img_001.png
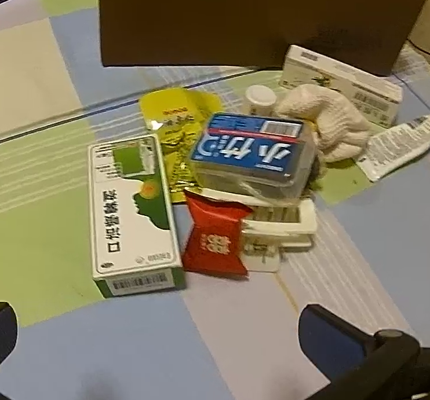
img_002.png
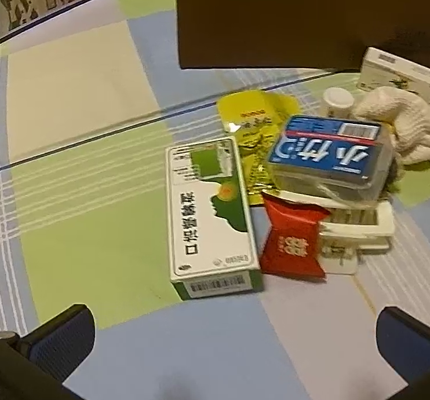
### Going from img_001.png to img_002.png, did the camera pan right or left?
Left.

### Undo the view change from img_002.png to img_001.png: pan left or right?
Left.

